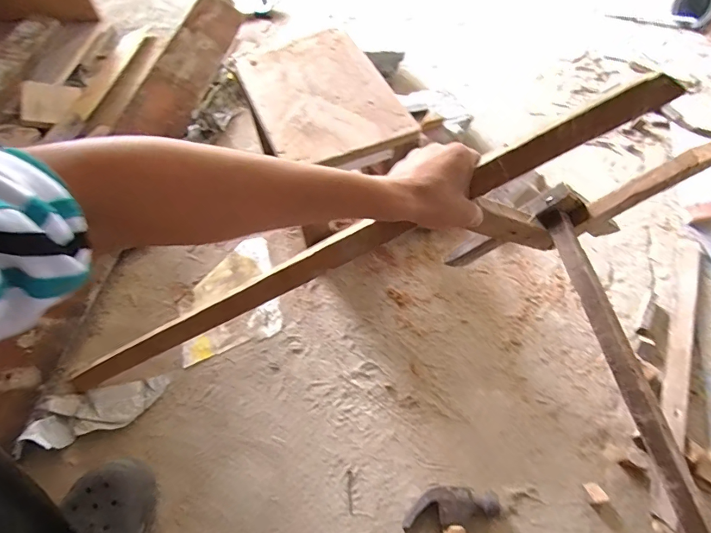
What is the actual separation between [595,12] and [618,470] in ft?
4.258

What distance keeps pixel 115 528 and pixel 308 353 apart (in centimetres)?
33.4

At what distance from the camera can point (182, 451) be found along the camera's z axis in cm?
61.4

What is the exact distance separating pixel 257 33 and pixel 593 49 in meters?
0.956

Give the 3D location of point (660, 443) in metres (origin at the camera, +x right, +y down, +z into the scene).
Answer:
(0.289, 0.167, 0.389)

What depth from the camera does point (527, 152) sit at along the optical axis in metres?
0.376

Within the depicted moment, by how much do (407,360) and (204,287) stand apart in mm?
388

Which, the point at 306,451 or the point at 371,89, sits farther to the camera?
the point at 371,89

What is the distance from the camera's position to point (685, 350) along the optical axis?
648mm

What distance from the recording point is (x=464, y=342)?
693 millimetres

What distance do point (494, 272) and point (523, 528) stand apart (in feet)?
1.320

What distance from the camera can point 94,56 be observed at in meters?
1.132

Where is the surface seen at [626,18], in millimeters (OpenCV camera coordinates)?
(807, -740, 1226)

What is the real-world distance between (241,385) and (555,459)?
0.485 meters

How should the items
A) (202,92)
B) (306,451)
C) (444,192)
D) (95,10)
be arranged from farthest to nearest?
(95,10), (202,92), (306,451), (444,192)

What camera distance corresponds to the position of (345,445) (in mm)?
613

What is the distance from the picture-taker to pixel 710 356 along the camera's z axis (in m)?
0.666

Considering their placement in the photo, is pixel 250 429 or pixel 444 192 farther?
pixel 250 429

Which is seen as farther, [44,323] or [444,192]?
[44,323]

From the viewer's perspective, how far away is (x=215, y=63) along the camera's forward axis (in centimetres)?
108.5

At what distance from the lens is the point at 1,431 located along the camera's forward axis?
591mm

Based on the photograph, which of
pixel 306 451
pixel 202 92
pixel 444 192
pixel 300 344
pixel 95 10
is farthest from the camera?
pixel 95 10

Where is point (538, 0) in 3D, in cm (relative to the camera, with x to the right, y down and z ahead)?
(57.8, -84.2, 130.4)
